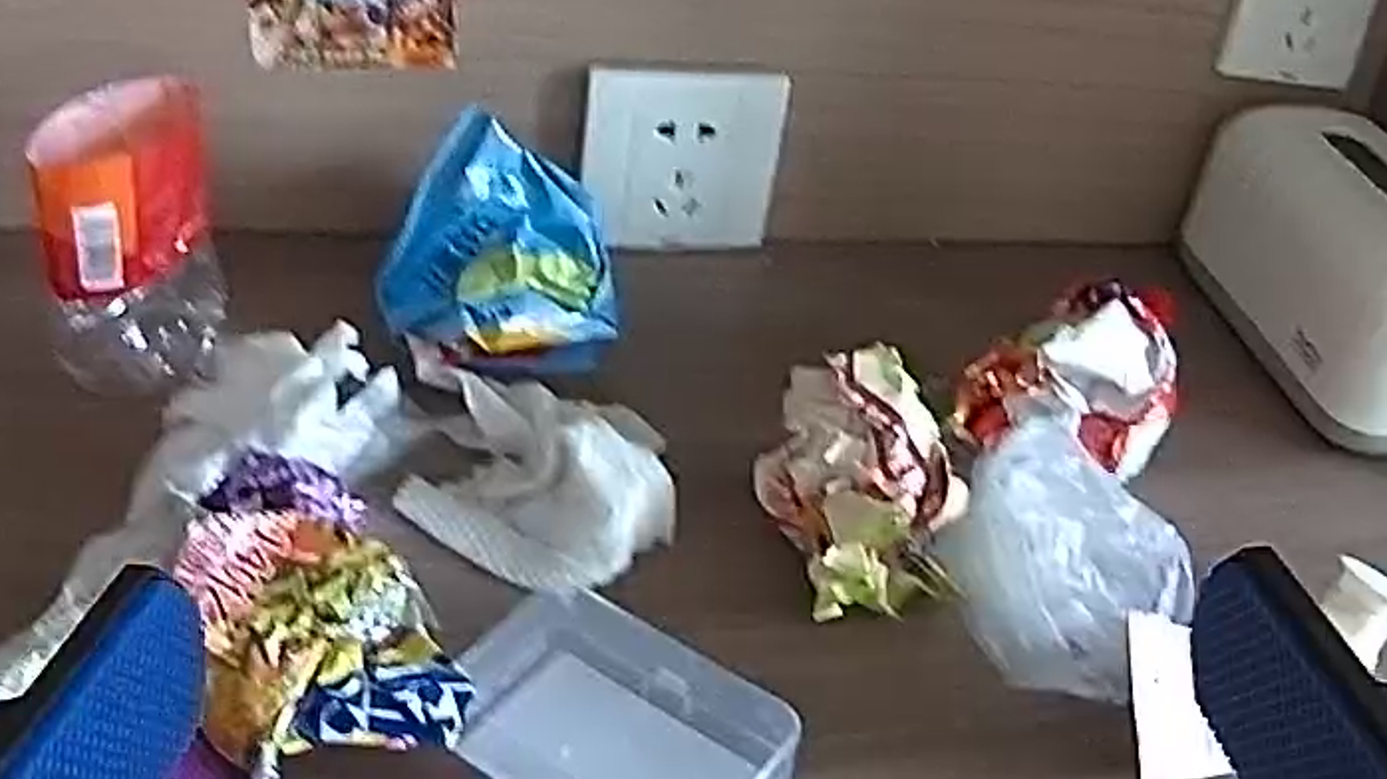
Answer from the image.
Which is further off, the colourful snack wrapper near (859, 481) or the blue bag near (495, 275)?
blue bag
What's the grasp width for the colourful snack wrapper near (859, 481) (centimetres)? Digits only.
5.7
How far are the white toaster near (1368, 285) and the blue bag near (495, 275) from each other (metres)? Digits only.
0.350
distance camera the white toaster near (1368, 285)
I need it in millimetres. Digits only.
450
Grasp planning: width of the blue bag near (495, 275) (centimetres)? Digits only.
8.8
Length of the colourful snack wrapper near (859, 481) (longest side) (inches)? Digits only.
3.4
